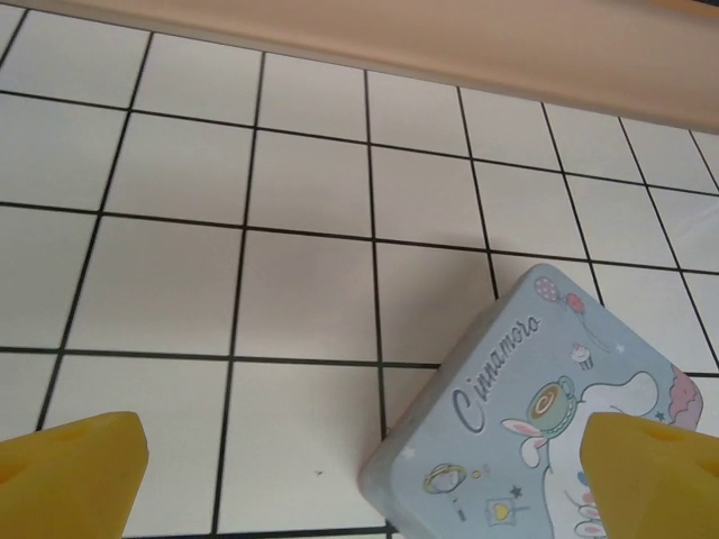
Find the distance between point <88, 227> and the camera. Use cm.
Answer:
30.4 cm.
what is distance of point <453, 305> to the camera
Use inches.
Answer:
13.4 in.
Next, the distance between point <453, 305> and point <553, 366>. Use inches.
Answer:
4.0 in.
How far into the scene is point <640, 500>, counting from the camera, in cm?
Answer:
7.6 cm.
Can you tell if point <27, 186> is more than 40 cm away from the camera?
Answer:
No.
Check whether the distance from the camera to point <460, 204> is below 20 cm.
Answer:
No.
